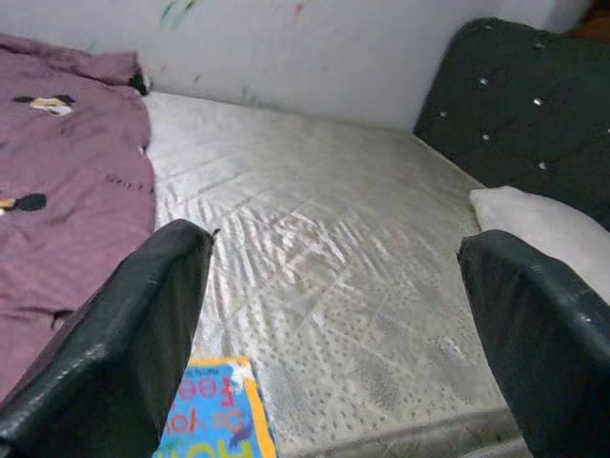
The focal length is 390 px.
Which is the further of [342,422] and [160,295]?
[342,422]

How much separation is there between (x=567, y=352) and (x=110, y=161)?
3.070 ft

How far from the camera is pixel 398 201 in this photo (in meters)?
1.193

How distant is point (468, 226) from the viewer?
1.177 m

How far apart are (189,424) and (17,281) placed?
0.316 m

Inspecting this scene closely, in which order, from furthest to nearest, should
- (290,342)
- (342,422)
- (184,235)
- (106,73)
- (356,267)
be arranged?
1. (106,73)
2. (356,267)
3. (290,342)
4. (342,422)
5. (184,235)

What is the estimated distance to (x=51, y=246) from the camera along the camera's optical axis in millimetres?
609

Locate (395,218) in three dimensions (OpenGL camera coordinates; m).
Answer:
(0.248, 0.014, -1.076)

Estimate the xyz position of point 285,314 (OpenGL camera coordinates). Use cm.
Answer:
(-3.2, -15.1, -65.5)

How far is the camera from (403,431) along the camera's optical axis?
0.532 m

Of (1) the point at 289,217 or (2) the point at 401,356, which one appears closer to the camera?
(2) the point at 401,356

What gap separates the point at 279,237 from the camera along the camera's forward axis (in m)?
0.845

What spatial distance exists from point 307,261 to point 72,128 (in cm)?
65.6

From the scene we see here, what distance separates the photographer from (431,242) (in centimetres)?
101.8

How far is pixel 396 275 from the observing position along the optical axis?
2.762 ft

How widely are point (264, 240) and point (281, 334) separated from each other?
0.247 metres

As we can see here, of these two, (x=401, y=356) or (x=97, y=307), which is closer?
(x=97, y=307)

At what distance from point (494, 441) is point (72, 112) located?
1.158m

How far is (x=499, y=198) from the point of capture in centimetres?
115.1

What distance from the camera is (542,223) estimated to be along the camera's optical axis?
965mm

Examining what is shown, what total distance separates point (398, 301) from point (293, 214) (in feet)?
1.067

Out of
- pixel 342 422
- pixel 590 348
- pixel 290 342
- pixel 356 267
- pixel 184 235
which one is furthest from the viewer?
pixel 356 267

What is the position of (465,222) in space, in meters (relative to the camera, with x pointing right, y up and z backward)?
(0.494, 0.004, -1.199)
